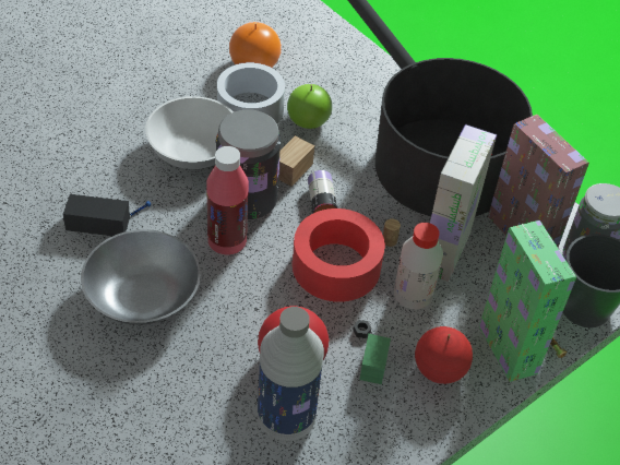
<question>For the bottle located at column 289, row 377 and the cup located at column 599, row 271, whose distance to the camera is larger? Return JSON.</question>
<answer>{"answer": "cup"}</answer>
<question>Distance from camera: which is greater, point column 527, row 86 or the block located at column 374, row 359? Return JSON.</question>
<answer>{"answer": "point column 527, row 86"}</answer>
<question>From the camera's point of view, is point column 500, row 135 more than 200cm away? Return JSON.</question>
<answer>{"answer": false}</answer>
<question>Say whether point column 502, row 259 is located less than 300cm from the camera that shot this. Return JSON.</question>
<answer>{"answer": true}</answer>
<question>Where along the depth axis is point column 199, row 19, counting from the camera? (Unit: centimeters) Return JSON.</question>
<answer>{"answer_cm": 169}</answer>
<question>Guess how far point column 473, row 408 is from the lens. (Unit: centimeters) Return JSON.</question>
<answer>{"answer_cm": 125}</answer>
